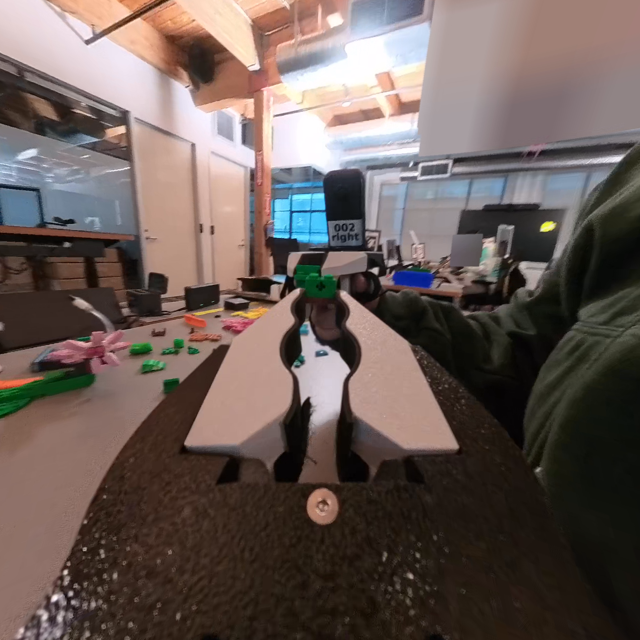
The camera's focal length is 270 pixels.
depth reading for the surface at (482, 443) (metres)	0.06
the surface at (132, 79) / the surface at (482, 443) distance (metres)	5.05
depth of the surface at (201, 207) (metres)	4.45
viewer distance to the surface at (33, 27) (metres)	2.59
